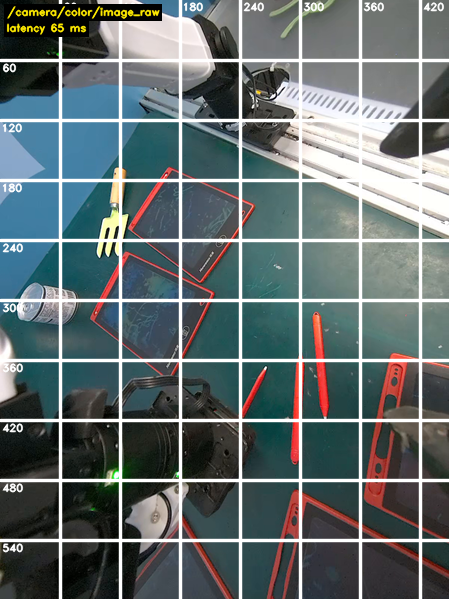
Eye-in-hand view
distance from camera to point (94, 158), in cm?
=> The camera sees point (94, 158) at a depth of 59.1 cm.
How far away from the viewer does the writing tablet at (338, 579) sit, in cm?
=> The depth of the writing tablet at (338, 579) is 24.1 cm.
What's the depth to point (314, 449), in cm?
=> Judging by eye, point (314, 449) is 27.2 cm from the camera.
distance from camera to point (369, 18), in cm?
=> From where the picture was taken, point (369, 18) is about 33.9 cm away.
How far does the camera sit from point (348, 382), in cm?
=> The range from the camera to point (348, 382) is 26.7 cm.
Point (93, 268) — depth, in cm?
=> In camera coordinates, point (93, 268) has a depth of 53.1 cm.
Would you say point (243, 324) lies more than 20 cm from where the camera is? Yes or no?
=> Yes.
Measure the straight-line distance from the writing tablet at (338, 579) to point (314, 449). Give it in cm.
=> From the writing tablet at (338, 579) to point (314, 449) it is 10.3 cm.
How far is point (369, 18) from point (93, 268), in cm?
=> Point (369, 18) and point (93, 268) sit about 61.3 cm from each other.
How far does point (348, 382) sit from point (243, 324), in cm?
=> Straight-line distance, point (243, 324) to point (348, 382): 13.5 cm.
